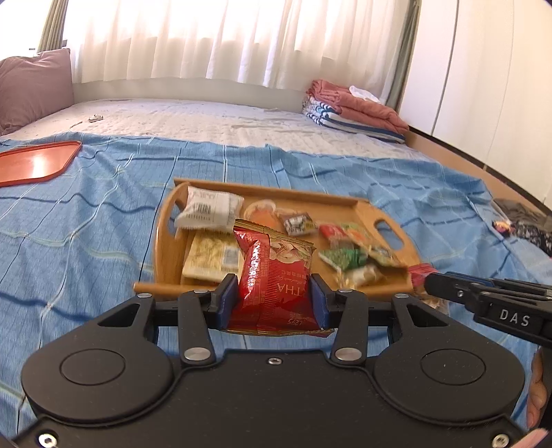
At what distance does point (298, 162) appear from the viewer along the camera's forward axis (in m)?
0.628

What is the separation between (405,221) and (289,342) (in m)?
0.380

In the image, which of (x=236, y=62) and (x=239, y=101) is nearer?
(x=236, y=62)

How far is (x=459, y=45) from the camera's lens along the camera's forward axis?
34.60 inches

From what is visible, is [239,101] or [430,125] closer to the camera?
[430,125]

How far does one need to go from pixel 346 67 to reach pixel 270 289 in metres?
1.794

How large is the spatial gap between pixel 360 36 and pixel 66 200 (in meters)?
1.837

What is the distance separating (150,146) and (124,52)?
1.142 meters

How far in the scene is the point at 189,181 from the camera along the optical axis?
1.382ft

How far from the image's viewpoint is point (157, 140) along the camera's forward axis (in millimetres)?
655

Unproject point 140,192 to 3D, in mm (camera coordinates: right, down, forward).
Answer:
(-216, -40, 374)

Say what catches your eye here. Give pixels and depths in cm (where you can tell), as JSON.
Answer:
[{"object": "red snack bag", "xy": [276, 279], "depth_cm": 14.0}, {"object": "orange tray", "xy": [33, 164]}, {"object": "wooden tray", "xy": [374, 212], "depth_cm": 45.2}]

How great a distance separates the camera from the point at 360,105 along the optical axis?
3.989 ft

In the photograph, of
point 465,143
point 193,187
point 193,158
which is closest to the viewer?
point 193,187

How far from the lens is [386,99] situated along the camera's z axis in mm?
1625

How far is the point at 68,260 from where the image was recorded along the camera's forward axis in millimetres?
219

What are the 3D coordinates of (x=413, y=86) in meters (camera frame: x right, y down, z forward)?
(0.881, -0.832, 1.317)

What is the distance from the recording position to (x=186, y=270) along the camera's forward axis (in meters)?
0.259
